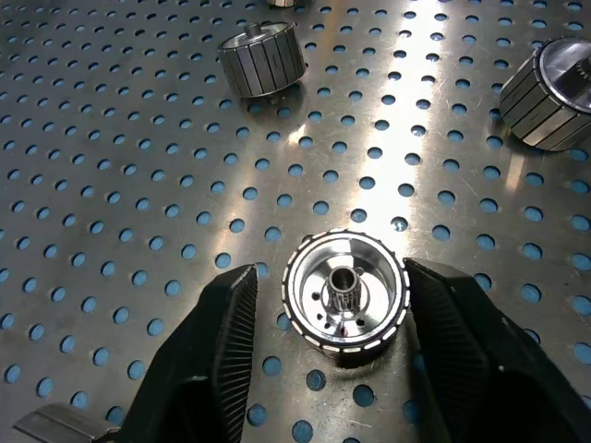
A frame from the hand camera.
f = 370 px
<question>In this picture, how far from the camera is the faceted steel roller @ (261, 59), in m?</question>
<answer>0.154 metres</answer>
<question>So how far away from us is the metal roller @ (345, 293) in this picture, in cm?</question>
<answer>9.4 centimetres</answer>
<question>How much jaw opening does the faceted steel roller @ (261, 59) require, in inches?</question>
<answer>1.4 inches</answer>
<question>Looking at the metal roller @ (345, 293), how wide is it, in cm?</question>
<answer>3.6 centimetres</answer>
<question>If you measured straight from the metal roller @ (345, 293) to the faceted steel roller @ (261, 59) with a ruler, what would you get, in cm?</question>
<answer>11.0 centimetres</answer>
